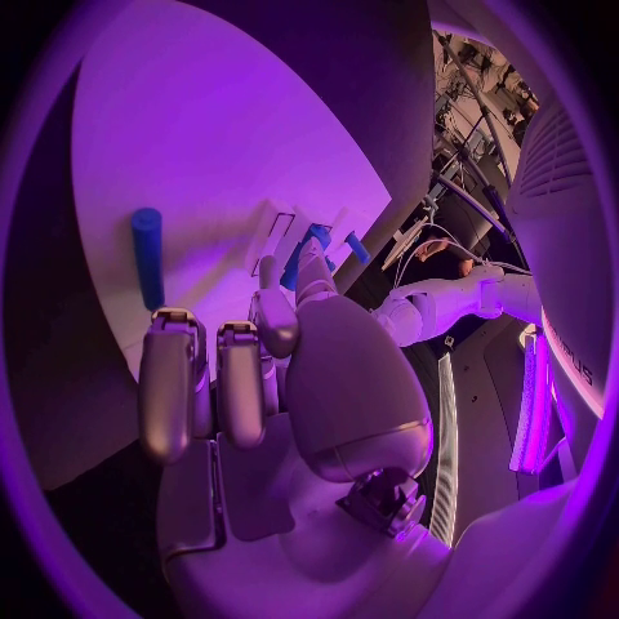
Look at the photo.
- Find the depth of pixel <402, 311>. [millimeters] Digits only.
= 336
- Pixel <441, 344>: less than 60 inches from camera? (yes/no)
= no
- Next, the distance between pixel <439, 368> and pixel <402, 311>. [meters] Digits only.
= 3.073
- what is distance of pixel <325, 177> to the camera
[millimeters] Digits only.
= 134
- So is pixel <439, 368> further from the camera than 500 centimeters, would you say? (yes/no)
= no
